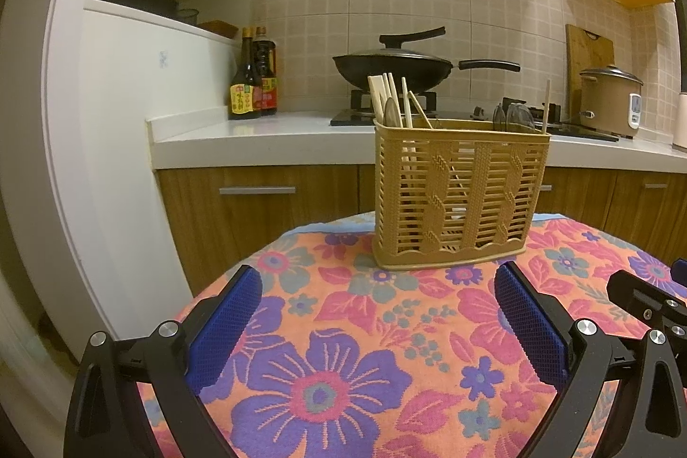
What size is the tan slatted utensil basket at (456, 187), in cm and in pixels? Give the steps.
Physical size ≈ 16.2 cm
Edge pixels: (460, 264), (462, 120)
Size in the image = √((462 - 460)² + (264 - 120)²) = 144 px
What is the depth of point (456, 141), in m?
0.251
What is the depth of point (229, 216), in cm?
48.5
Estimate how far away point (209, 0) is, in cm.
79.6
